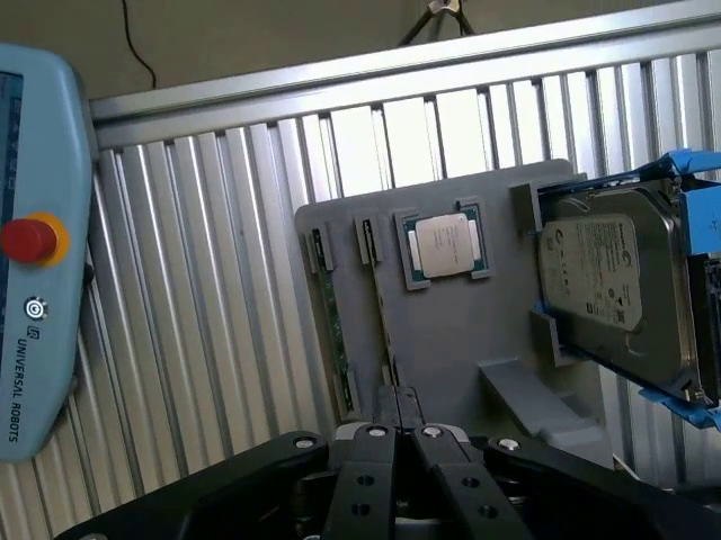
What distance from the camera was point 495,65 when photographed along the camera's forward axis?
0.327 m

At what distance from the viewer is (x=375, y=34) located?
108.3 cm

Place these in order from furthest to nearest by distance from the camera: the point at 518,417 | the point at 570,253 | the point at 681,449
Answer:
the point at 681,449 > the point at 570,253 > the point at 518,417

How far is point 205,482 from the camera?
86 millimetres

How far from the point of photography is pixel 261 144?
1.101 feet

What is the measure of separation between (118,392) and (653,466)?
43.9cm

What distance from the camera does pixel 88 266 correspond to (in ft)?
1.106

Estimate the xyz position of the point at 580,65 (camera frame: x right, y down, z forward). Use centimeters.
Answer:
(16.4, -15.6, 32.6)

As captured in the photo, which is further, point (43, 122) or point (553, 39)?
point (553, 39)

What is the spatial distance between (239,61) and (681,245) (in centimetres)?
114.2

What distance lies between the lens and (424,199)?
329 mm

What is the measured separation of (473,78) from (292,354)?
0.252 metres

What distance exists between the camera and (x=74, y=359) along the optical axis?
12.79 inches

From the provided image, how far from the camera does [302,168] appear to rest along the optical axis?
33.7cm

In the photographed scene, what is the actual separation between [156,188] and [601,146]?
1.126 ft

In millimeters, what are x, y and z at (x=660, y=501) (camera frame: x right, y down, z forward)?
(55, 41, 80)

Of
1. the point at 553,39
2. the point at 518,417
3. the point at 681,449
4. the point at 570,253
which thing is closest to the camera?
the point at 518,417

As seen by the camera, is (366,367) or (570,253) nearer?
(570,253)

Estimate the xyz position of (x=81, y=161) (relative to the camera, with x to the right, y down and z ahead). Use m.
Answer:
(-0.189, -0.077, 0.298)

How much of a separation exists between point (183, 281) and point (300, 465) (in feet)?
0.931

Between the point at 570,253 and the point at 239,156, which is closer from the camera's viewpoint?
the point at 570,253

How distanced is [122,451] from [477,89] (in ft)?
1.324

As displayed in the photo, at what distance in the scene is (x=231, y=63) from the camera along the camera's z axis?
110.1 cm
